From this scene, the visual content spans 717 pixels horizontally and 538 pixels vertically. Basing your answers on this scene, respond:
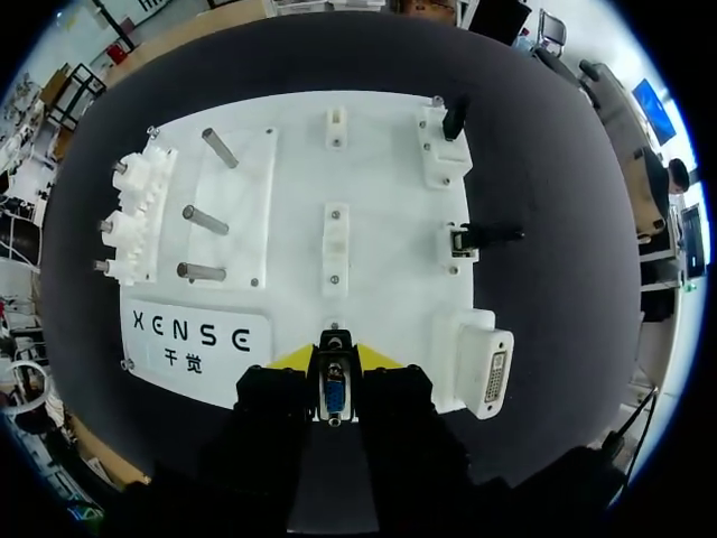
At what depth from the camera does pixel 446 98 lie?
17.2 cm

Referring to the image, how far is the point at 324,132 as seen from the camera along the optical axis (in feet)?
0.519

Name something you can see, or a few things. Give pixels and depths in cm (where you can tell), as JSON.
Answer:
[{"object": "board", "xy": [387, 179], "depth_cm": 15.4}, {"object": "multi-pin plug", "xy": [335, 398]}]

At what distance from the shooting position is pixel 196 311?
143 mm

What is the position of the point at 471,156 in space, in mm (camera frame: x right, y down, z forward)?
(106, -89, 165)

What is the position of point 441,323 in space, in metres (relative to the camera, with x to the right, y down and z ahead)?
(0.058, 0.037, 0.131)

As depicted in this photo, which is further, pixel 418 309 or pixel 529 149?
pixel 529 149

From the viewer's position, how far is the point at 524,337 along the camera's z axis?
14.9 centimetres

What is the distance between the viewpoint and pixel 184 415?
0.458 feet

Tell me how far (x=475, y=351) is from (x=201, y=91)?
1.088ft

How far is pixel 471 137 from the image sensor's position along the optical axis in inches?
6.58

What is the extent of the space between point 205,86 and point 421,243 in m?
0.277

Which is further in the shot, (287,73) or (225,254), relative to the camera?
(287,73)

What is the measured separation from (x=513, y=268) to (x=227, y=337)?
22.0 centimetres

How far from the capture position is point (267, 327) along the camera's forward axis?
5.65 inches

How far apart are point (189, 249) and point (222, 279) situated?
0.039 m

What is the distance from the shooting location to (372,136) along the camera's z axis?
6.21 inches
